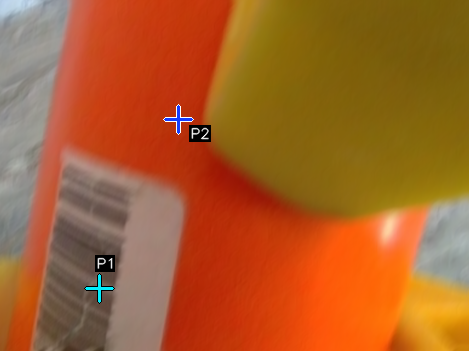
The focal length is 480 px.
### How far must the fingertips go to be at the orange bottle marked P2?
Approximately 5.7 centimetres.

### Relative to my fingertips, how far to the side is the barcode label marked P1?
0.9 centimetres left.

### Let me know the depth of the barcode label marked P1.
Approximately 5.1 centimetres.

